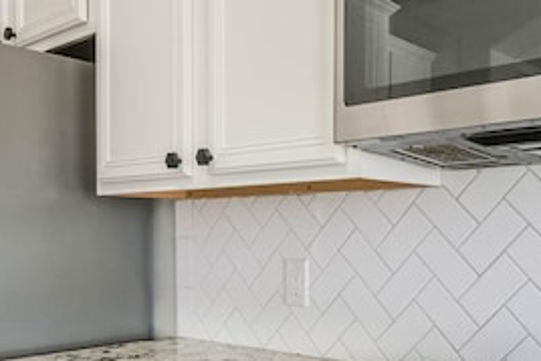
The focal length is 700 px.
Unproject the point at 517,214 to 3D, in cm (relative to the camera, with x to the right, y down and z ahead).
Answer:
(51, 7, 142)

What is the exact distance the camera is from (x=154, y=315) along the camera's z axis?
221 cm

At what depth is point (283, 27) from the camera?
1.49 m

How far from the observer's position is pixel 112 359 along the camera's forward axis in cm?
181

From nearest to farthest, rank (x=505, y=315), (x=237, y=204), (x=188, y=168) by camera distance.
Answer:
(x=505, y=315) → (x=188, y=168) → (x=237, y=204)

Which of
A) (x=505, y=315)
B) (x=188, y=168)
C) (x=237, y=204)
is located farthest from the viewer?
(x=237, y=204)

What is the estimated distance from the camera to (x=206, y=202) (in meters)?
2.12

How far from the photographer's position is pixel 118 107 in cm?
192

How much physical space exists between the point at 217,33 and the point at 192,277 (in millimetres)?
811

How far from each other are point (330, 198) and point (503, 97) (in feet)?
2.51

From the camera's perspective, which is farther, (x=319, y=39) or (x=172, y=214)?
(x=172, y=214)

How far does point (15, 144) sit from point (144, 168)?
0.38 m

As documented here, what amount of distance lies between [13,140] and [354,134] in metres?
1.04

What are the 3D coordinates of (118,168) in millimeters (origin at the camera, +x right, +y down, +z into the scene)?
(-402, -29, 1906)

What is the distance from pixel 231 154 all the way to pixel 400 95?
49 centimetres

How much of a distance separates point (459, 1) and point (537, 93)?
0.22 metres

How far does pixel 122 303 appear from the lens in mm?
2117

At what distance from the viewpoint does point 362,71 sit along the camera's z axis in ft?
4.27

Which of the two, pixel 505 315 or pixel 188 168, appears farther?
pixel 188 168

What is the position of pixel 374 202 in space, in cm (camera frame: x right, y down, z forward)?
(25, 6, 170)

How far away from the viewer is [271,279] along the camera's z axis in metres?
1.92

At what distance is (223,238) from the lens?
207cm

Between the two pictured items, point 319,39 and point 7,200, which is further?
point 7,200
